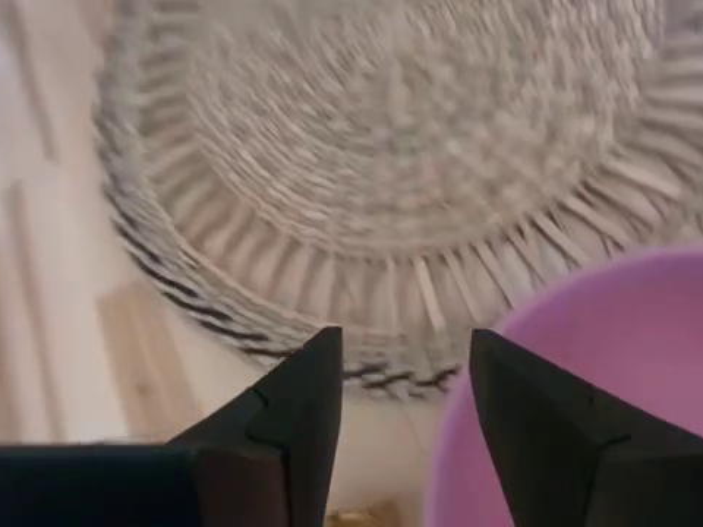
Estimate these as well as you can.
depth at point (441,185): 22.2 centimetres.
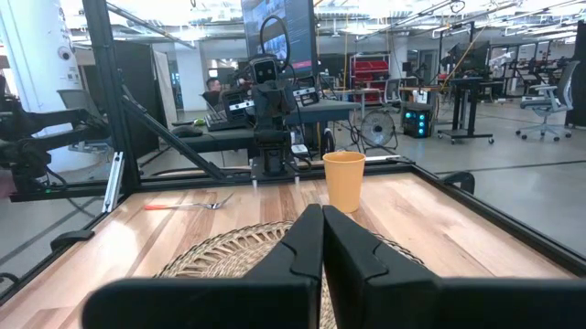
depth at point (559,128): 462.8 centimetres.
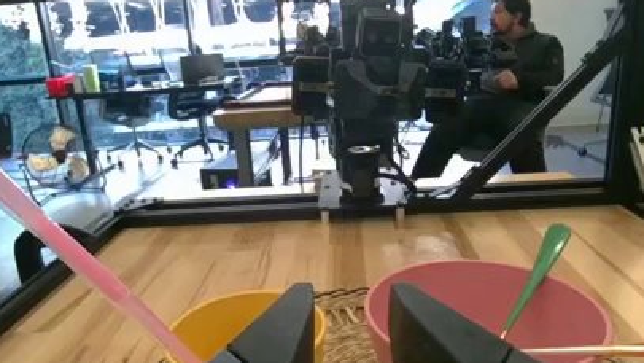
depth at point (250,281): 57.6 centimetres.
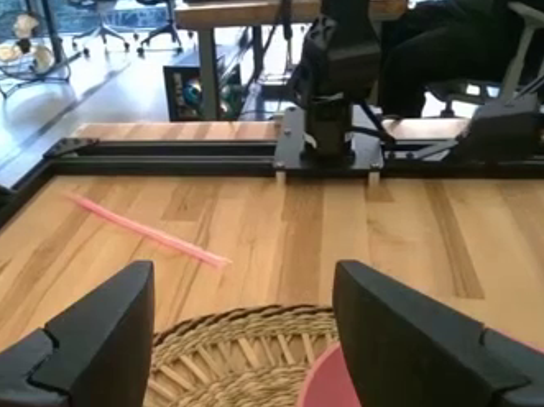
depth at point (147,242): 55.4 centimetres.
